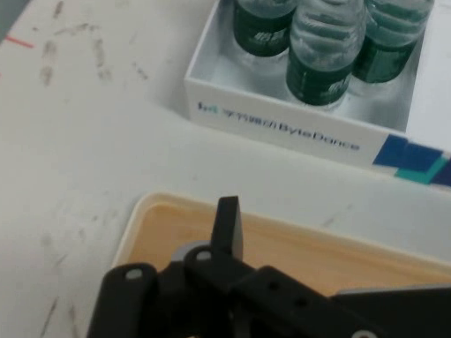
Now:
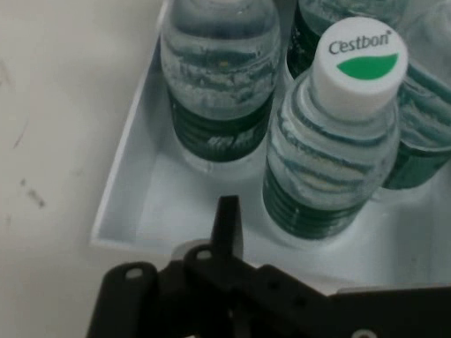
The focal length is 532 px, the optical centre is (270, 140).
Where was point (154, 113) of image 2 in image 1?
[222, 22]
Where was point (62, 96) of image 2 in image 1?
[160, 15]
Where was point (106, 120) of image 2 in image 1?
[188, 32]
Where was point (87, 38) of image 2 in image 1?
out of view
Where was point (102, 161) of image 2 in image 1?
[184, 56]
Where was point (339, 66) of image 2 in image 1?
out of view
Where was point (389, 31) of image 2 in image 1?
out of view
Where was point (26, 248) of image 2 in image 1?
[134, 101]
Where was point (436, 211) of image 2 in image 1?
[399, 104]
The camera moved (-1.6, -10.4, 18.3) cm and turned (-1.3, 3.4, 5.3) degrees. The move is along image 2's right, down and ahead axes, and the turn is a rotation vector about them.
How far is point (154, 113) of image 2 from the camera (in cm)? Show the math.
Same point in image 1: (222, 22)
Lens distortion: small
Without the rotation = (222, 22) rotated by (1.3, -3.4, -5.3) degrees = (178, 15)
Parallax in y = 15 - 113 = -98 px
Pixels from centre = 15 - 140 = -125 px
Depth = (focal length · move down - pixels from centre · move ahead) / parallax = (532 · (-10.4) - (-125) · 18.3) / (-98) = (-5532.8 - (-2287.5)) / (-98) = -3245.3 / (-98) = 33.1 cm
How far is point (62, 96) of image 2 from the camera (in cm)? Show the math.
Same point in image 1: (160, 15)
Lens distortion: small
Without the rotation = (160, 15) rotated by (1.3, -3.4, -5.3) degrees = (114, 13)
Parallax in y = 13 - 96 = -83 px
Pixels from centre = 13 - 140 = -127 px
Depth = (focal length · move down - pixels from centre · move ahead) / parallax = (532 · (-10.4) - (-127) · 18.3) / (-83) = (-5532.8 - (-2324.1)) / (-83) = -3208.7 / (-83) = 38.7 cm
